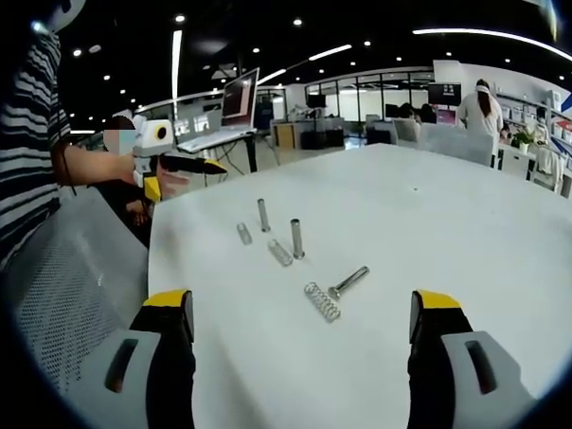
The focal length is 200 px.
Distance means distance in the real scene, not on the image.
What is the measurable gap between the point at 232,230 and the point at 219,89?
5873mm

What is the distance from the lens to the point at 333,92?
193.50 inches

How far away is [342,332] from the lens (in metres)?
0.163

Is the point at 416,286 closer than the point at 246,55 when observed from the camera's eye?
Yes

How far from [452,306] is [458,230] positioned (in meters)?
0.298

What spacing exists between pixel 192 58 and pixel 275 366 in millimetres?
5359

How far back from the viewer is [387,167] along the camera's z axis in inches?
24.39

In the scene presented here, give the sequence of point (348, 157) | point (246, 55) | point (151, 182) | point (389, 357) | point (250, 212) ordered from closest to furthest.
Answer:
point (389, 357) < point (151, 182) < point (250, 212) < point (348, 157) < point (246, 55)

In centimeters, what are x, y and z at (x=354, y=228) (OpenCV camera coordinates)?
(11.5, 2.4, 32.1)

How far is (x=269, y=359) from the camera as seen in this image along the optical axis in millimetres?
147

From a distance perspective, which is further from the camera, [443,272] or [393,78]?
[393,78]

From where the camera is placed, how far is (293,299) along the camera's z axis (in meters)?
0.211

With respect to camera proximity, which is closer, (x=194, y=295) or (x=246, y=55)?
(x=194, y=295)

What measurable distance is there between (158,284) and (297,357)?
22.5 centimetres

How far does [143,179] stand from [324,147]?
5.208 metres

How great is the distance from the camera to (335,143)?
5.015 m

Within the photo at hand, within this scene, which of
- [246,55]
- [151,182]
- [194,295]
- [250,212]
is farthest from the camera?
[246,55]

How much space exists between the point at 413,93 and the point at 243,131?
212.95 inches

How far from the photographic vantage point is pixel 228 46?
322.6cm

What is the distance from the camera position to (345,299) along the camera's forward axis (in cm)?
19.9

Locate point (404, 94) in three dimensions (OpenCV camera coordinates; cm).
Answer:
(312.1, -317.5, 391.2)

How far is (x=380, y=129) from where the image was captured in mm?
4135

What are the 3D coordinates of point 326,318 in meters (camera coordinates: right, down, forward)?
(0.040, 0.106, 0.182)
